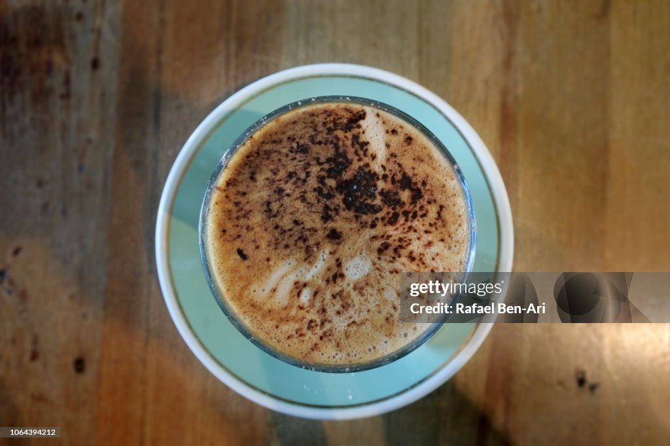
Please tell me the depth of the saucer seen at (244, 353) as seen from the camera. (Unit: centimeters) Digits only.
23

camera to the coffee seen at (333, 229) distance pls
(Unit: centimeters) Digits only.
21

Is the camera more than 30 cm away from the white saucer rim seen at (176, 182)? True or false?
False.

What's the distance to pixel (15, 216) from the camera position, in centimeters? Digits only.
25

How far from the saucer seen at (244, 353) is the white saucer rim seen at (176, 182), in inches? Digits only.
3

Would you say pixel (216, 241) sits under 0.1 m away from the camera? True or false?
False.

